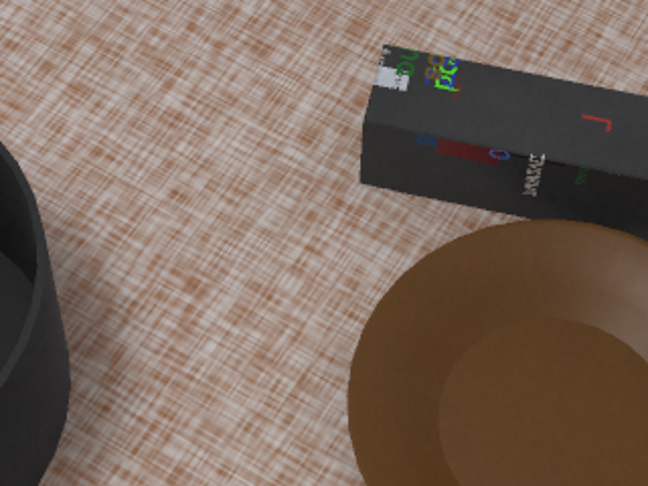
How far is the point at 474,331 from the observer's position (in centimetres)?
66.6

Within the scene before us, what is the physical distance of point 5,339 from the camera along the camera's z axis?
66.3cm

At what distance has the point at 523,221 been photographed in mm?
673

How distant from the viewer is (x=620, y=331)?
66.7cm

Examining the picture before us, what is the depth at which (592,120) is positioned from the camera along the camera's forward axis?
66.7cm

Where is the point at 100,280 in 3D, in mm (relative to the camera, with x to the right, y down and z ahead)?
(-90, 15, 681)

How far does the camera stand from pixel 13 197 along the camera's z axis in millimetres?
619

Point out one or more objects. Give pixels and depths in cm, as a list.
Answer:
- plate [563, 418]: 64.9 cm
- box [586, 156]: 65.8 cm

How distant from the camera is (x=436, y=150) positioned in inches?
26.39

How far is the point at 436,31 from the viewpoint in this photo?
0.747m
